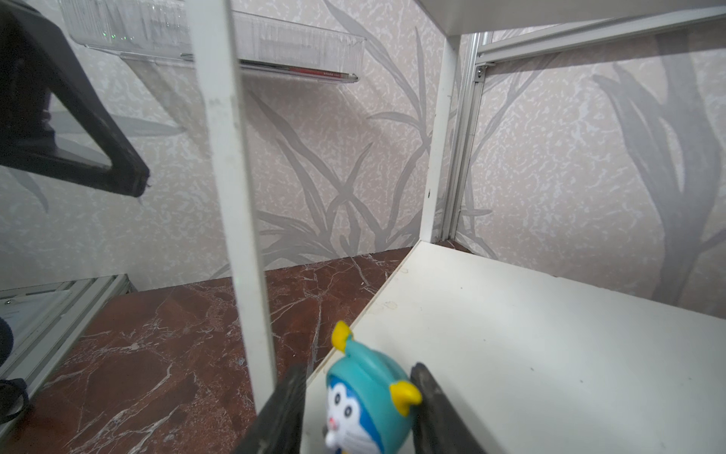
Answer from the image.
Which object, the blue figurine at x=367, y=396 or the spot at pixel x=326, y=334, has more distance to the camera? That would be the spot at pixel x=326, y=334.
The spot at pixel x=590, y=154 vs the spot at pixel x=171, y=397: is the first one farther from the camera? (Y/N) Y.
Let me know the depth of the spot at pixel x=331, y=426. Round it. Close to 7 centimetres.
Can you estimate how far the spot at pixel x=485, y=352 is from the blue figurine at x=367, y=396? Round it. The distance is about 10 centimetres.
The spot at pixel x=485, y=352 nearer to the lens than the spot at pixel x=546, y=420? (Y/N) N.
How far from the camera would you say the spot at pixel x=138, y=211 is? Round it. About 46 centimetres.
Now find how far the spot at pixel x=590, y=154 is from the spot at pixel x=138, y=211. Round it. roughly 77 centimetres
